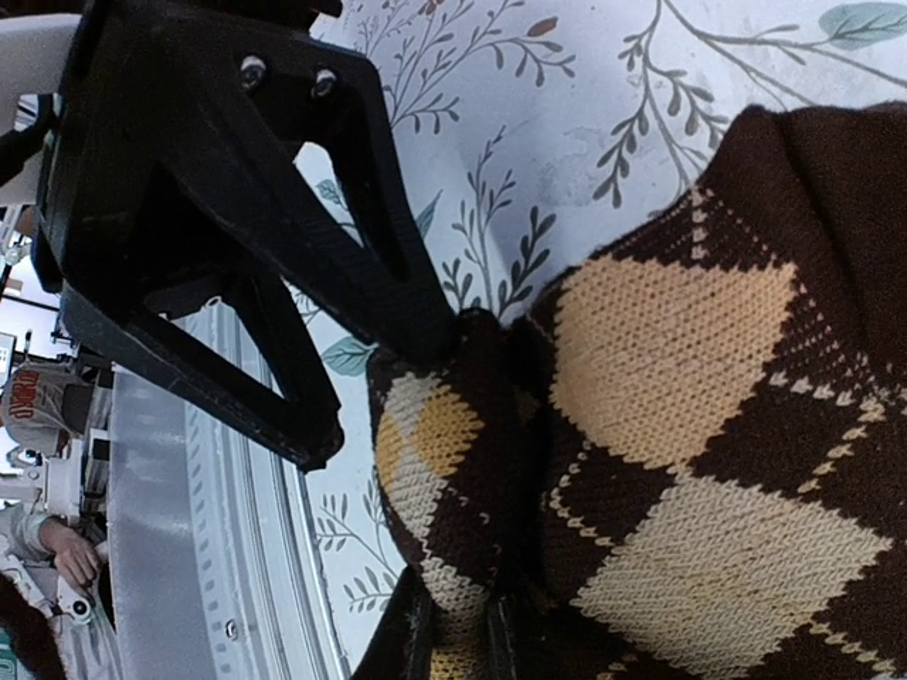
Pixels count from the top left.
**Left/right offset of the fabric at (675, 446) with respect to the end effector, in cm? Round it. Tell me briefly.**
Maybe 3 centimetres to the right.

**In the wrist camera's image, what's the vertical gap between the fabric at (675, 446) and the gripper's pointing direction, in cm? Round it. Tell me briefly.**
About 4 centimetres up.

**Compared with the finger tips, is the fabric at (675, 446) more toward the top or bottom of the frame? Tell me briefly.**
The fabric at (675, 446) is nearer the top of the frame than the finger tips.

